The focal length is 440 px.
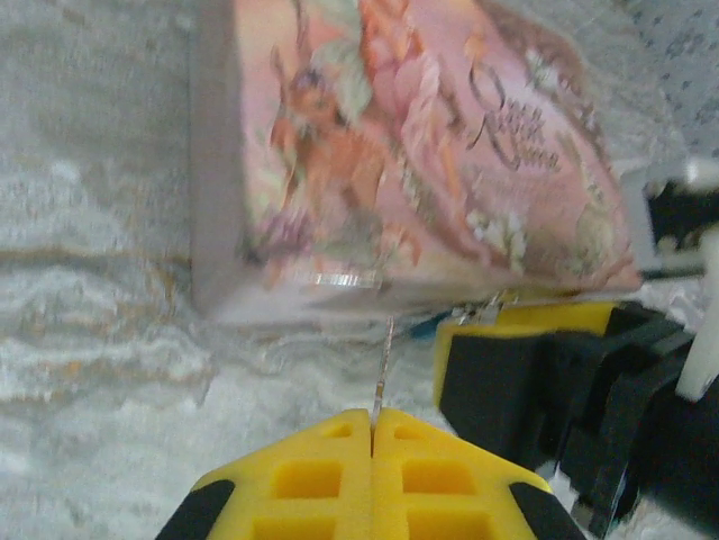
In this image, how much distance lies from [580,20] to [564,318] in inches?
19.96

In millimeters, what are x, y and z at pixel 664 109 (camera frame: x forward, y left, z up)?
(623, -428, 230)

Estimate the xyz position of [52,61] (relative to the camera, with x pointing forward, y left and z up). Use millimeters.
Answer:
(200, 143, 96)

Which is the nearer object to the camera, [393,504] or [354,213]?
[393,504]

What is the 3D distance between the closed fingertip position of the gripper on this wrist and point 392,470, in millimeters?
27

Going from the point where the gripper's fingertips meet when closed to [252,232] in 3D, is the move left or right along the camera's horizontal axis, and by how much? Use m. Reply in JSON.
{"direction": "left", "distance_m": 0.035}

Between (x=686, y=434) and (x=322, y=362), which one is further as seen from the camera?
(x=322, y=362)

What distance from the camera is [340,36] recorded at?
18.1 cm

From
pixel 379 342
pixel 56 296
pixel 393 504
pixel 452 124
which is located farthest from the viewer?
pixel 379 342

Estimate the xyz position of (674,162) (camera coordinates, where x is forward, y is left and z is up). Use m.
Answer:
(0.139, -0.099, 0.034)

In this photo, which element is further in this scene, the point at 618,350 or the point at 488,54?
the point at 488,54

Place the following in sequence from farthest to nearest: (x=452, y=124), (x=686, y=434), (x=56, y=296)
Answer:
1. (x=452, y=124)
2. (x=56, y=296)
3. (x=686, y=434)

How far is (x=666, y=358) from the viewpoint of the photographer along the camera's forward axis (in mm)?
150

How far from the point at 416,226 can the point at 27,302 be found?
0.15 meters

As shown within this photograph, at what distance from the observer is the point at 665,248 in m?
0.14

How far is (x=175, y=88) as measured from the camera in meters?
0.23

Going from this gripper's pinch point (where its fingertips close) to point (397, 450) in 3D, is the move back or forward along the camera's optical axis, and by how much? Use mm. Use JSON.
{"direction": "back", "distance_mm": 20}

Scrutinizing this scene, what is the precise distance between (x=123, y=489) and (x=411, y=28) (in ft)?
0.77

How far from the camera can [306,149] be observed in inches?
6.10

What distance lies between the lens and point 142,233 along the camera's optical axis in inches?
7.84

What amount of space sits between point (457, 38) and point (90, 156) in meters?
0.19

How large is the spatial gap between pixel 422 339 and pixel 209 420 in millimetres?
130

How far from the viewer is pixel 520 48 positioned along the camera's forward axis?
0.26m

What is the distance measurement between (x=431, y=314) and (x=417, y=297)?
5.7 cm

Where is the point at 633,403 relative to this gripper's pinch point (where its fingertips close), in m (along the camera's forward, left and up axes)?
(0.036, -0.078, -0.004)

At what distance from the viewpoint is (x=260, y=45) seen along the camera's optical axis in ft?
0.51

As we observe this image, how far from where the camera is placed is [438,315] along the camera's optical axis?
0.805 ft
